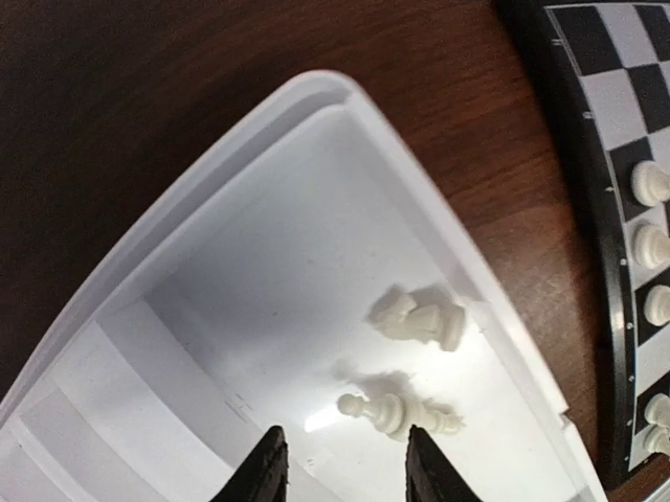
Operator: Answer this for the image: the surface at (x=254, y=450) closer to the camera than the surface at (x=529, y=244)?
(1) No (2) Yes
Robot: (2)
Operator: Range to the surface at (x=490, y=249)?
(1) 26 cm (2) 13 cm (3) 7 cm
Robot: (2)
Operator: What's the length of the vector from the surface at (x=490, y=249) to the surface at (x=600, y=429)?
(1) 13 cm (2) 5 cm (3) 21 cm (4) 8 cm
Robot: (1)
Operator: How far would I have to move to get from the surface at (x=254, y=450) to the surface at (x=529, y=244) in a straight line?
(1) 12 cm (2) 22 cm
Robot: (1)
